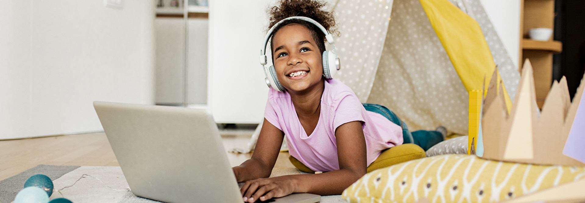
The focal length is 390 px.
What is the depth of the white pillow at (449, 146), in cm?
130.7
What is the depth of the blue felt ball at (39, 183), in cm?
74.6
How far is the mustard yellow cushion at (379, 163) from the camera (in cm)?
111.9
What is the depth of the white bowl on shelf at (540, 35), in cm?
232.0
